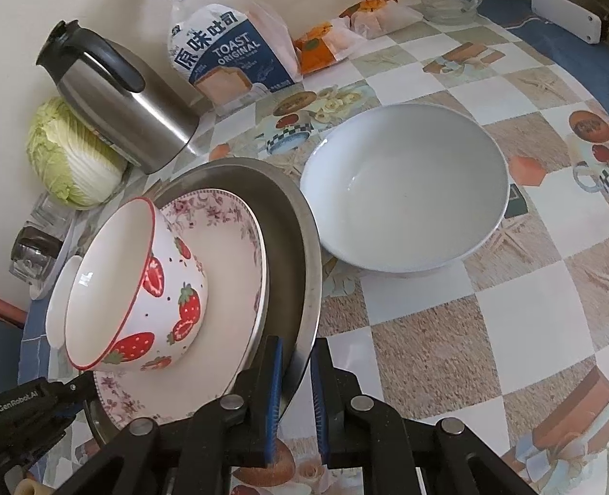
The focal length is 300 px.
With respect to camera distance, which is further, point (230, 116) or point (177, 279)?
point (230, 116)

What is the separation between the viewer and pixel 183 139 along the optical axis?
1.265 ft

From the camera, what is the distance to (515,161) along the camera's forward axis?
0.171 m

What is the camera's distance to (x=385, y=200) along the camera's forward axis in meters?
0.182

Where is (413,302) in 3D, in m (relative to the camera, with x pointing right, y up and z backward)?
(0.065, -0.032, -0.166)

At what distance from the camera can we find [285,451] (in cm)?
15.3

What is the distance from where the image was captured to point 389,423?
6.4 centimetres

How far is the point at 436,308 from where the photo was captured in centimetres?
15.8

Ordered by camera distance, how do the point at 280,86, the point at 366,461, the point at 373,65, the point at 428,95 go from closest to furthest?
the point at 366,461, the point at 428,95, the point at 373,65, the point at 280,86

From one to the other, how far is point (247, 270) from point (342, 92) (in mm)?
222

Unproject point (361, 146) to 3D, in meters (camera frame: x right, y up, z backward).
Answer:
(0.037, 0.066, -0.183)

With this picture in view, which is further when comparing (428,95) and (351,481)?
(428,95)

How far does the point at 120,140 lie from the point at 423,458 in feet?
1.495

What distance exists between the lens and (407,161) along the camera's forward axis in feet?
0.587

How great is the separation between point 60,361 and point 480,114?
2.006 ft

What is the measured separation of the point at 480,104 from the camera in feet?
0.672

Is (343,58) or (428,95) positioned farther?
(343,58)

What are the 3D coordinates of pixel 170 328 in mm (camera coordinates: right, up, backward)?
(-70, -42, -140)

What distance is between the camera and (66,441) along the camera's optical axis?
0.792ft

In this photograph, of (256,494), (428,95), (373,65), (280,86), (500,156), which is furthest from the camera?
(280,86)

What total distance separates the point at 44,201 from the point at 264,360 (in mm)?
687

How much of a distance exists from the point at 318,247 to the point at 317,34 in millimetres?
318

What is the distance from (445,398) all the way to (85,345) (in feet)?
0.716
